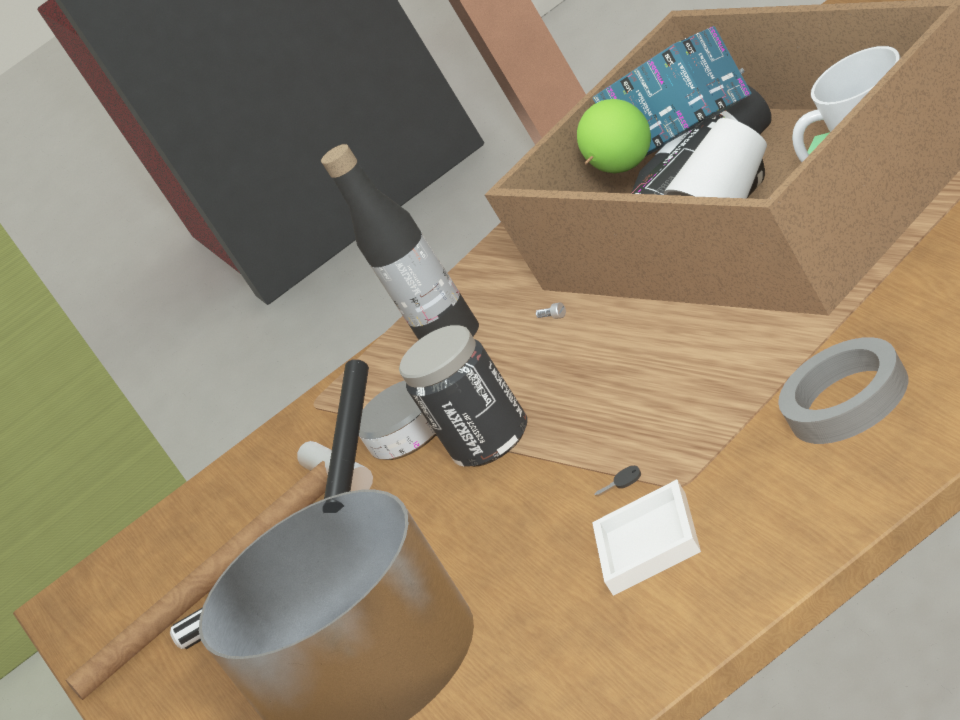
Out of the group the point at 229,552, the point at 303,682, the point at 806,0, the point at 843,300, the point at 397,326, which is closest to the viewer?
the point at 303,682

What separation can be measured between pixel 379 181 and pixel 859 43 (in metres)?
2.361

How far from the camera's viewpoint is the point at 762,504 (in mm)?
2151

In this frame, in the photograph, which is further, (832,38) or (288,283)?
(288,283)

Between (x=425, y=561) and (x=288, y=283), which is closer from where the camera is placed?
(x=425, y=561)

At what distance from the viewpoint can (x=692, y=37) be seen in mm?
2545

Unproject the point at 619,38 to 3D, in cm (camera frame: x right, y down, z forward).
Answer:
(25.9, -59.6, 496.9)

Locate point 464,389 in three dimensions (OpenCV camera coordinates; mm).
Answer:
(-14, 26, 2383)

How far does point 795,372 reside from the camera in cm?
223.8

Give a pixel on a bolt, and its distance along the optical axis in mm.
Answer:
[552,311], 2573 mm

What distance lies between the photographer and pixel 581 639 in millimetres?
2129

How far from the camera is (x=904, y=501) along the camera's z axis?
205.5 centimetres

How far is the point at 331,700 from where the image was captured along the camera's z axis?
7.031 ft

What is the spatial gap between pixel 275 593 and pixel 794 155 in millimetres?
690

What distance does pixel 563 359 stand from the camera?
251.1 centimetres

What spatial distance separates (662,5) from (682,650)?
3.076m

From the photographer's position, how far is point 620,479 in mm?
2282

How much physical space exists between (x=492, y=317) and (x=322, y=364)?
1.871 metres

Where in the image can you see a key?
(622, 479)
